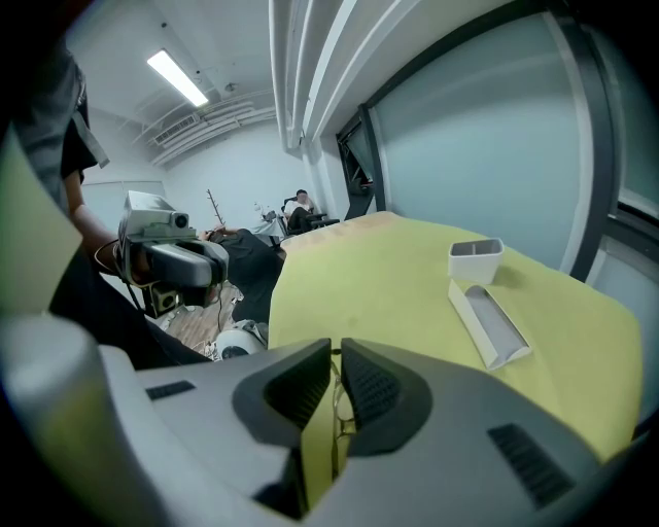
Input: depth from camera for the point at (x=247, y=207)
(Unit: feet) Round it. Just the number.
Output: 9
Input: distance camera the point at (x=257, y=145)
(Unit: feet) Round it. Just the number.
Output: 8
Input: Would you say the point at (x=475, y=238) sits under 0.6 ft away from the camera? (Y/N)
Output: N.
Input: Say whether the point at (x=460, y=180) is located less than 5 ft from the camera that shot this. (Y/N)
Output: Y.
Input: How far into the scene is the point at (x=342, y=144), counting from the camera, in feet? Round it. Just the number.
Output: 7
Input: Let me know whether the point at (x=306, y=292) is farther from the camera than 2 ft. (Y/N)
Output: N.
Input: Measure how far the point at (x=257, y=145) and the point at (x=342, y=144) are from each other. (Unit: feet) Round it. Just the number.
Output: 6
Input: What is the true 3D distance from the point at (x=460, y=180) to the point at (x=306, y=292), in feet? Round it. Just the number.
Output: 4
